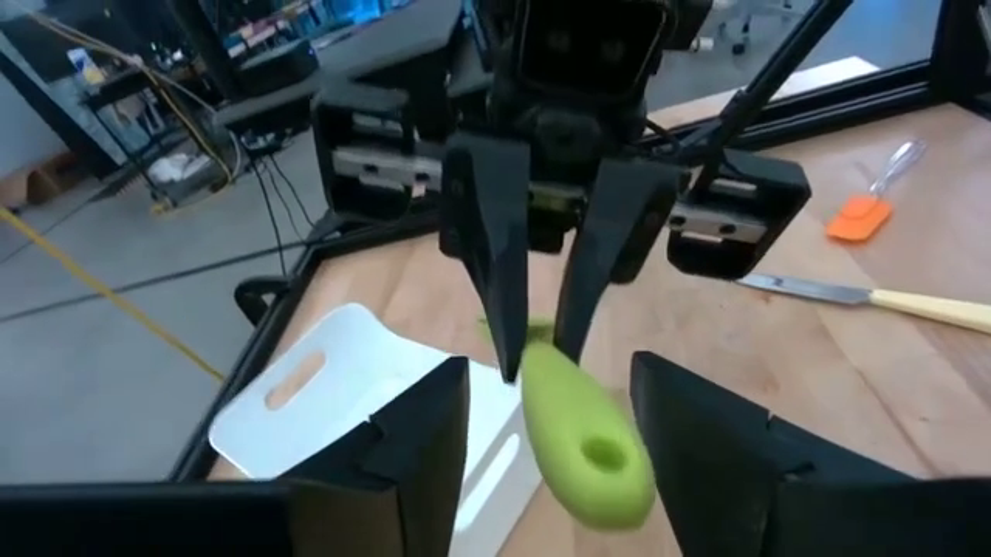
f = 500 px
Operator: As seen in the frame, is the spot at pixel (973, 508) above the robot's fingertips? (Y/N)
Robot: N
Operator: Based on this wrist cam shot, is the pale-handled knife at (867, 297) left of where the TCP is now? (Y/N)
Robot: N
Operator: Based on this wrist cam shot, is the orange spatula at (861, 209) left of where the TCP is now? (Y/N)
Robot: N
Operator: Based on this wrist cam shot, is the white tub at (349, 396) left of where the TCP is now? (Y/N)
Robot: Y
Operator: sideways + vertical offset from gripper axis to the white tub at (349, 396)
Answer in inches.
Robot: left 5.4 inches, down 6.9 inches
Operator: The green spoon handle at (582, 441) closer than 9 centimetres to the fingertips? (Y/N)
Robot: Y
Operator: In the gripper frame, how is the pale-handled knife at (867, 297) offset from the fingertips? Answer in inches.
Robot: right 9.6 inches, down 2.8 inches, forward 8.8 inches
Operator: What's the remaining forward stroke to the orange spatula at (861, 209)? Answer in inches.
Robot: 12.3 inches
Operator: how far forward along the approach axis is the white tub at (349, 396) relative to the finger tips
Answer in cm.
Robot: 26.2 centimetres
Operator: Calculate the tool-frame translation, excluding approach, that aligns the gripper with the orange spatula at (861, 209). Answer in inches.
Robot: right 11.4 inches, down 1.1 inches
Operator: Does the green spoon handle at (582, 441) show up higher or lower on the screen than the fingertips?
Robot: lower
